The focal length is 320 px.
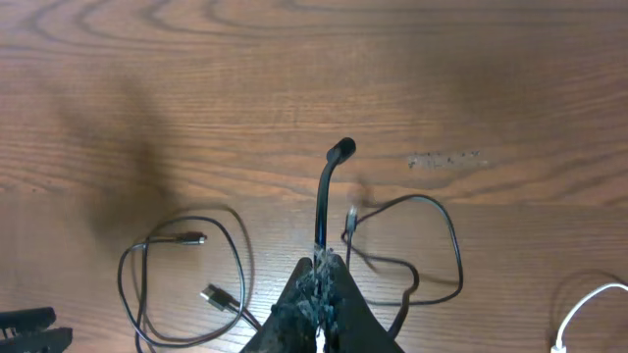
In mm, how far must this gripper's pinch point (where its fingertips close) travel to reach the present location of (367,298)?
269

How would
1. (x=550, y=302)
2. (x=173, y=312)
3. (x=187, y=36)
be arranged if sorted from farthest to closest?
(x=187, y=36), (x=173, y=312), (x=550, y=302)

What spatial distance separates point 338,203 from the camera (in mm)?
355

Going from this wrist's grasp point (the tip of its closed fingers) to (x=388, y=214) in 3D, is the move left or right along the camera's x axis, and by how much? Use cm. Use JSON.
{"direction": "right", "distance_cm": 8.3}

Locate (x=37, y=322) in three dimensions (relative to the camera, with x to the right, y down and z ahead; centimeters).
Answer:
(-23.9, 12.9, 27.7)

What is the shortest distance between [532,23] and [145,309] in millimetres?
549

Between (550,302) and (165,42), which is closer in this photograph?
(550,302)

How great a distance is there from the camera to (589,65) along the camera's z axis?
322mm

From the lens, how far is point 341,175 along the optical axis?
35.9 centimetres

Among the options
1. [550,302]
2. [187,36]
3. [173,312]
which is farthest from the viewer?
[187,36]

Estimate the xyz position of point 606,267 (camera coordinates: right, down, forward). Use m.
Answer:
(0.281, 0.088, 0.300)

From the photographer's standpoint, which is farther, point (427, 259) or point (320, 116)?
point (320, 116)

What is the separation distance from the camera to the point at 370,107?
36.1cm

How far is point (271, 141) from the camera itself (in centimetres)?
37.9

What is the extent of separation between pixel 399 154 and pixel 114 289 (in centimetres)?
38.6

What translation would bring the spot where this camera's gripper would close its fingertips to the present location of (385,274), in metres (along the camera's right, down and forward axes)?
(0.079, 0.070, 0.243)

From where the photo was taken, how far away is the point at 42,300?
1.361 ft

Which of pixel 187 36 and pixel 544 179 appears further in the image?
pixel 187 36

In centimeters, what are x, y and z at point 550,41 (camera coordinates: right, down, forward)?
(25.2, -14.0, 33.1)

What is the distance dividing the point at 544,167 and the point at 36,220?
626 mm

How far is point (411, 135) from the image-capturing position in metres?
0.349

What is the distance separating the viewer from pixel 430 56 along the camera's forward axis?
13.91 inches

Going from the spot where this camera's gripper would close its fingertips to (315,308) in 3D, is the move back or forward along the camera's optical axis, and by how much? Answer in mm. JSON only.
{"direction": "back", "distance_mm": 27}

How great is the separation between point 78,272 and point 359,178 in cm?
38.1

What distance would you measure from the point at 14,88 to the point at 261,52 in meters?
0.383

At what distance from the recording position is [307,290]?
2.96 inches

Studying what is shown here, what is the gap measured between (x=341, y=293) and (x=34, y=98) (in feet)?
1.887
